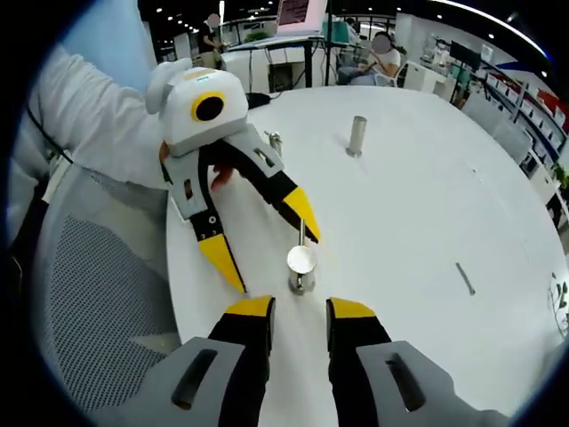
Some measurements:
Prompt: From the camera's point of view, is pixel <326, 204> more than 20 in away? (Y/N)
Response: N

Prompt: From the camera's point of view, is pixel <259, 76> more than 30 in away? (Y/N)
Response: Y

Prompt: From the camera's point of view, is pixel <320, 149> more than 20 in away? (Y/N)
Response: N

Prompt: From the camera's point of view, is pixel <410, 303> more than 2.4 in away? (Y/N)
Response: Y

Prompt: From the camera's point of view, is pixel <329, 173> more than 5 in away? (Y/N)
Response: Y

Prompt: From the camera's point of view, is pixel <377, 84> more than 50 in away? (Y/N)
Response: Y

